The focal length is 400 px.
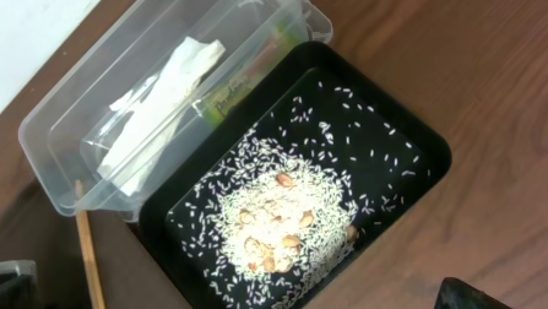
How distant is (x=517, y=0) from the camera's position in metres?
0.401

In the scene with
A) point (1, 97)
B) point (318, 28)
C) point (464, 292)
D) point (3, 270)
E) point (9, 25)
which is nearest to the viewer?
point (464, 292)

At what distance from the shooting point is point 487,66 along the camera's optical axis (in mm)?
394

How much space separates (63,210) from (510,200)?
16.05 inches

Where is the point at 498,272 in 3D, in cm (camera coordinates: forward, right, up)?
(35.4, 18.9, -10.1)

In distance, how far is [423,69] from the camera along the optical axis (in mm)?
409

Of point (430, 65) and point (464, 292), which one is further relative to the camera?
point (430, 65)

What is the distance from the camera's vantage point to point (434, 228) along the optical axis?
374 millimetres

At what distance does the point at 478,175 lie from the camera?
14.76 inches

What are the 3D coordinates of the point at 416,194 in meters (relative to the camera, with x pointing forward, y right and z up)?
(0.383, 0.131, -0.037)

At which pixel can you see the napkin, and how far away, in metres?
(156, 87), 0.464 metres

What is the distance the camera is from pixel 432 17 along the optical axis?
41.9 cm

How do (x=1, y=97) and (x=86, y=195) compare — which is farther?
(x=1, y=97)

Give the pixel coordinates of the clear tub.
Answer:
[60, 142]

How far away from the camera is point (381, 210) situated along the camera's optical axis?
0.388 m

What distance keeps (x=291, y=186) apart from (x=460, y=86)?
187mm

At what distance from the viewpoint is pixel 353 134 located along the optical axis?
41.1 cm

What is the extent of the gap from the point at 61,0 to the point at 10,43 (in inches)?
3.51

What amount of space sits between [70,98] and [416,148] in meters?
0.366
